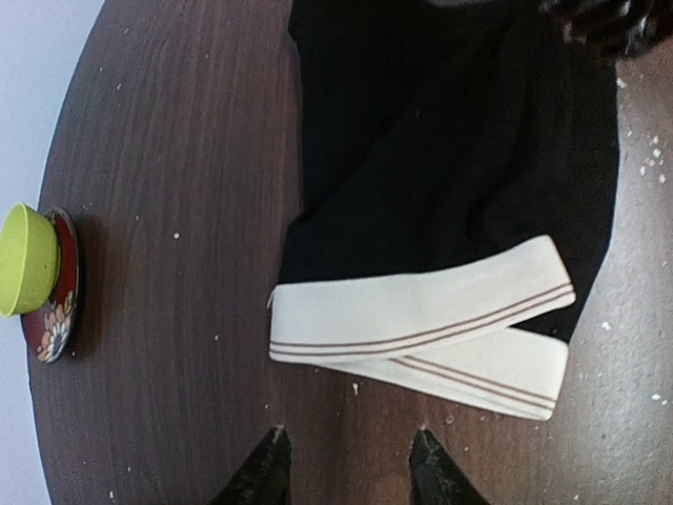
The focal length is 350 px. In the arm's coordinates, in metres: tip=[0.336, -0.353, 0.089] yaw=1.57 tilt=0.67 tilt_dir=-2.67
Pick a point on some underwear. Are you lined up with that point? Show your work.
Underwear: at (452, 158)
Going straight down, the gripper lands at: (404, 393)
Gap right in the picture ≈ 0.029 m
Gap up in the picture ≈ 0.117 m
Picture right, in the arm's axes = (cos(yaw), sin(yaw)) = (cos(1.57), sin(1.57)) = (0.001, 1.000)
Picture up, in the arm's axes = (-sin(yaw), cos(yaw)) = (-1.000, 0.001)
Move = gap right × picture right + gap up × picture up = 0.029 × (0.001, 1.000) + 0.117 × (-1.000, 0.001) = (-0.117, 0.029) m
Target = tip + move = (0.336, -0.353) + (-0.117, 0.029) = (0.219, -0.324) m
Length of the move = √((-0.117)² + 0.029²) = 0.121 m
Lined up (within 0.02 m)? 0.121 ≥ 0.02, so no
